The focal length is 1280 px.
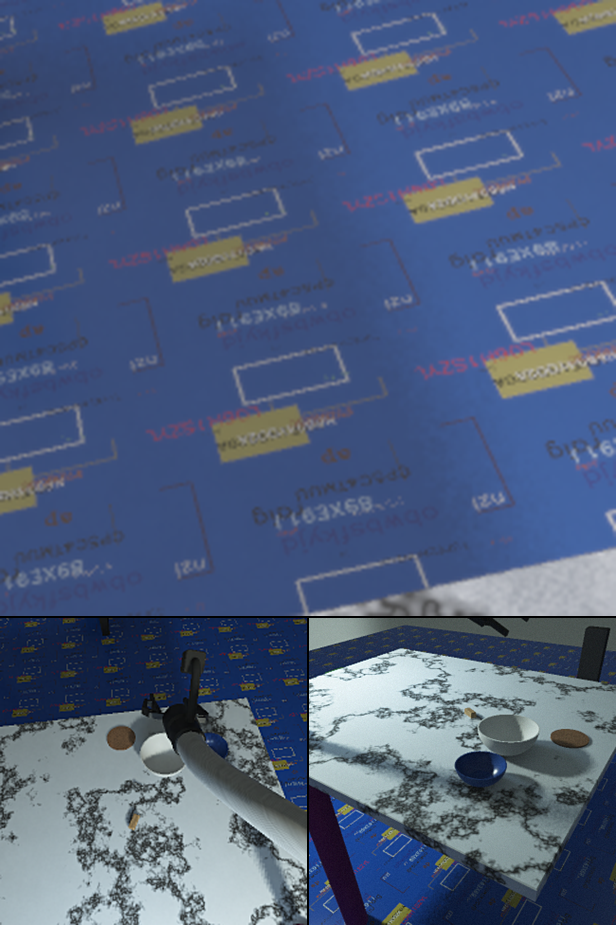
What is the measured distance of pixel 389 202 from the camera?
6.584ft

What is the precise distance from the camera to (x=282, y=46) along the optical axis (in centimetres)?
234.4

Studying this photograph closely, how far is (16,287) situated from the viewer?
194.5 cm

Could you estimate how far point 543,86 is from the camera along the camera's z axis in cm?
217.7

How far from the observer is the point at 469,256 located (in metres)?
1.906

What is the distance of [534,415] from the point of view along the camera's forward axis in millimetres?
1684

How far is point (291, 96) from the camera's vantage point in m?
2.231

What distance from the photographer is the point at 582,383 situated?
171.7cm
